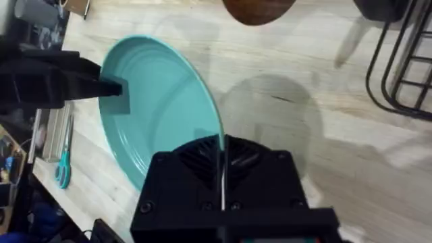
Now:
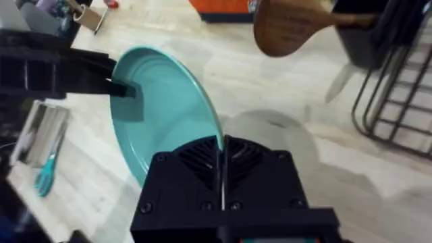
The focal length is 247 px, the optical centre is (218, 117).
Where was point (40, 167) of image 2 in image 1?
[57, 160]
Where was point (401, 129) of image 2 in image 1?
[430, 92]
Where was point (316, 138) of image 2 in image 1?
[327, 110]
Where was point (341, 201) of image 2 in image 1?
[359, 180]
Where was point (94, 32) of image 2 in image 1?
[84, 17]
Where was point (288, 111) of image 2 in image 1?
[293, 82]
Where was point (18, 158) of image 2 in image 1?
[35, 155]
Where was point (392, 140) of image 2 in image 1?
[419, 108]
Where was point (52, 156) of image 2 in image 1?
[66, 149]
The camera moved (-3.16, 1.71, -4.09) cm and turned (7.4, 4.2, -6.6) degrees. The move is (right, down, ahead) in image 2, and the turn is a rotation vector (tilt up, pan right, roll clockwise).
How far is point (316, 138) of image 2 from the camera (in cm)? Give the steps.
In image 1: (327, 110)
Lens distortion: small
With the camera's turn undone = (327, 110) rotated by (-7.4, -4.2, 6.6) degrees = (305, 153)
Parallax in y = 153 − 138 = 15 px
Pixels from centre = 153 − 117 = 36 px
Depth = (focal length × move down − pixels from centre × move ahead) ÷ parallax = (247 × 1.71 − 36 × (-4.09)) ÷ 15 = (422.37 − (-147.24)) ÷ 15 = 569.61 ÷ 15 = 38.0 cm
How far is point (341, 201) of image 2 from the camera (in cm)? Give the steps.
In image 1: (359, 180)
Lens distortion: small
With the camera's turn undone = (359, 180) rotated by (-7.4, -4.2, 6.6) degrees = (332, 227)
Parallax in y = 227 − 201 = 26 px
Pixels from centre = 227 − 117 = 110 px
Depth = (focal length × move down − pixels from centre × move ahead) ÷ parallax = (247 × 1.71 − 110 × (-4.09)) ÷ 26 = (422.37 − (-449.9)) ÷ 26 = 872.27 ÷ 26 = 33.5 cm
